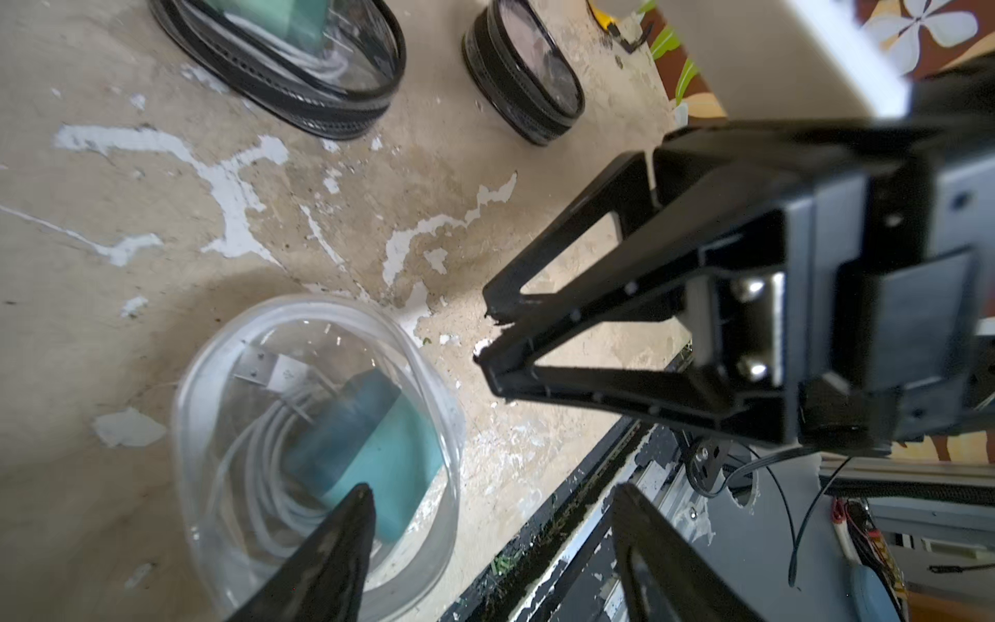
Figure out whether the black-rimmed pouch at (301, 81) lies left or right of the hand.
left

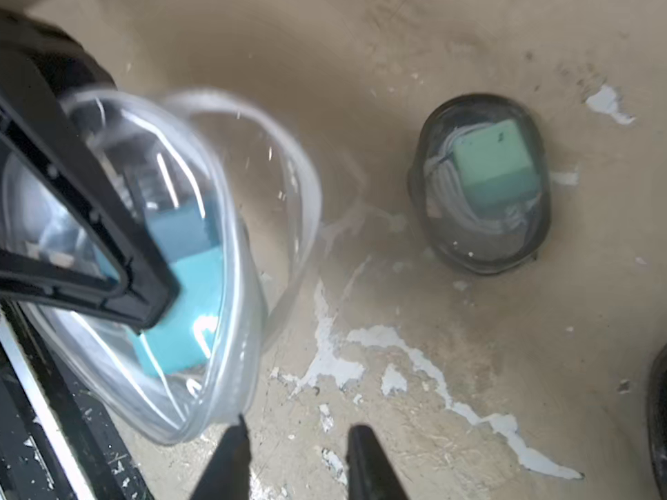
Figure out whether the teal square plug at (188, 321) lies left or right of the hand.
left

